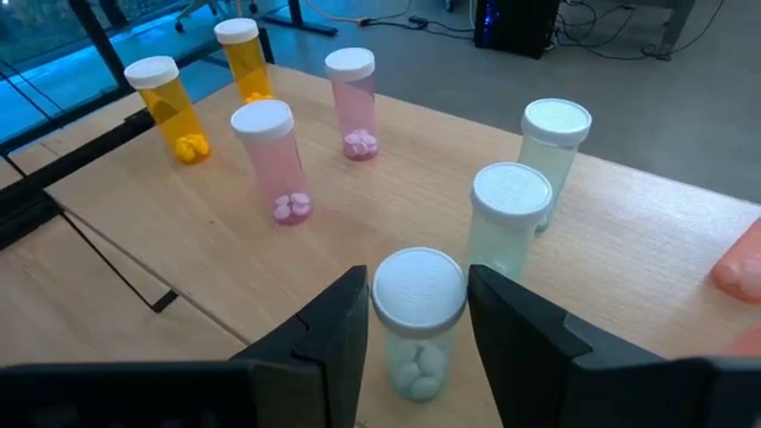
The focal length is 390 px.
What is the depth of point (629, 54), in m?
2.377
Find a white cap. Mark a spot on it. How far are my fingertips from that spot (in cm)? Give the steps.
Where the fingertips would meet: at (426, 280), depth ≈ 10.9 cm
White cap: at (419, 297), depth ≈ 10.0 cm
Ahead = object depth - fingertip depth = 10.0 - 10.9 = -0.9 cm
Right of the fingertips ≈ -0.3 cm
Down from the fingertips ≈ 0.3 cm
Straight-line distance = sqrt(ahead^2 + right^2 + down^2) = sqrt((-0.9)^2 + (-0.3)^2 + 0.3^2) = 1.0 cm
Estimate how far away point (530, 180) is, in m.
0.131
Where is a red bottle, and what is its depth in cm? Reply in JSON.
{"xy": [740, 259], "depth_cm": 16.1}
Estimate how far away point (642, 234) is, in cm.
18.8
